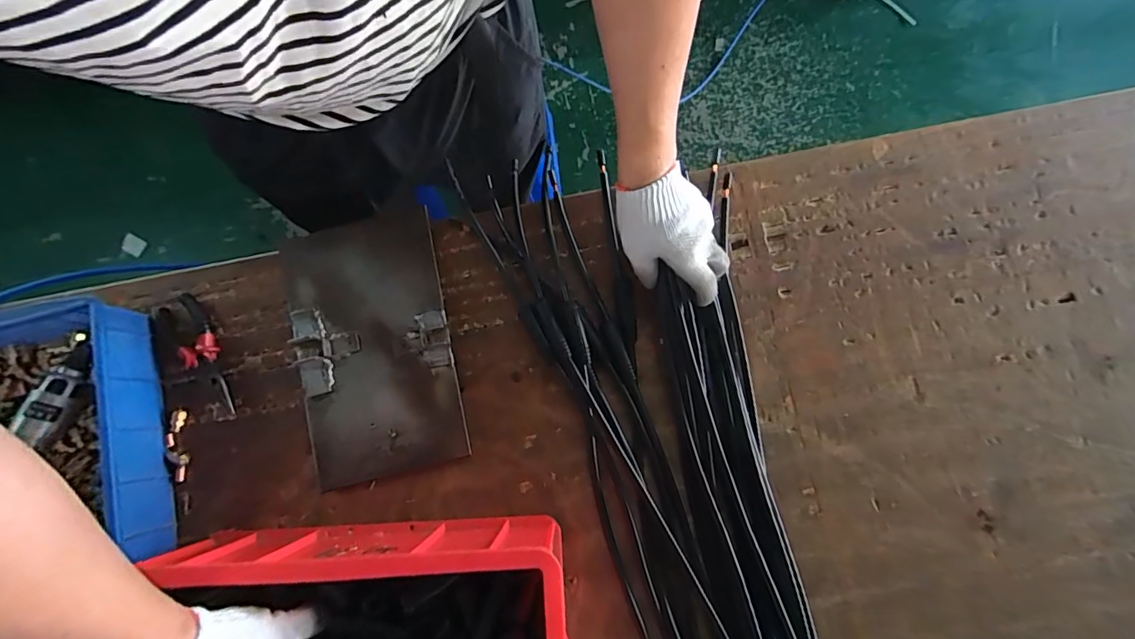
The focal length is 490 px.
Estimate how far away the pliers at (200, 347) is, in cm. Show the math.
Opposite edges: (192, 294), (223, 415)
Physical size across the view: about 14.7 cm
Apparent size = sqrt((223 - 192)^2 + (415 - 294)^2) = 125 px
Depth = focal length * physical size / apparent size = 490 * 14.7 / 125 = 57.6 cm
